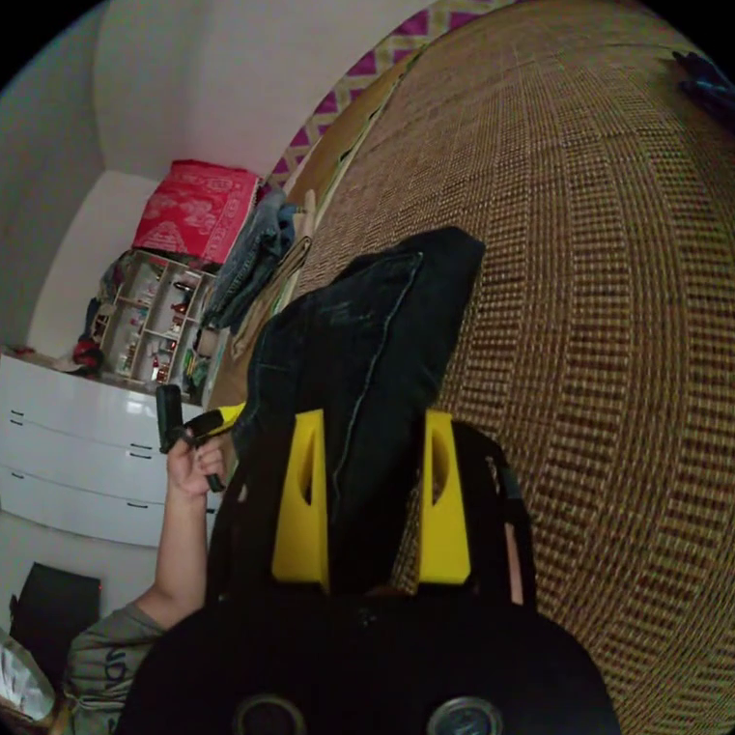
How much greater is the camera distance to the surface at (149, 384) than to the surface at (556, 332)?
(1) 1.094 m (2) 1.985 m (3) 0.603 m
Answer: (2) 1.985 m
closest to cam between the surface at (511, 204) and the surface at (268, 285)?
(1) the surface at (511, 204) (2) the surface at (268, 285)
Answer: (1) the surface at (511, 204)
Can you tell me which is farther away, the surface at (548, 415) or the surface at (470, 319)?
(1) the surface at (470, 319) (2) the surface at (548, 415)
Answer: (1) the surface at (470, 319)
